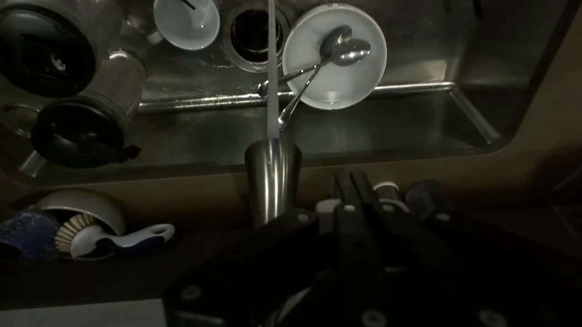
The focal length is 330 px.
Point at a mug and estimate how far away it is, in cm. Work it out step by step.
Position in the image: (187, 24)
Edges: (156, 25), (219, 25)
Size in the image = 219 − 156 = 63 px
Actual size ≈ 9.6 cm
Distance from the camera = focal length × actual size ÷ size in the image = 330 × 9.6 ÷ 63 = 50.3 cm
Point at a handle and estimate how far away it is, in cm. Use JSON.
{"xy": [142, 241], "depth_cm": 50.9}
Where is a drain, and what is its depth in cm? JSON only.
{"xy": [245, 31], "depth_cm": 57.3}
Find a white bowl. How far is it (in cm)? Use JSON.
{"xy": [342, 84], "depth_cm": 59.7}
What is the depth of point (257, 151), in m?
0.271
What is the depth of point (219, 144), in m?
0.589
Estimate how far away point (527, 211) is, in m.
0.579
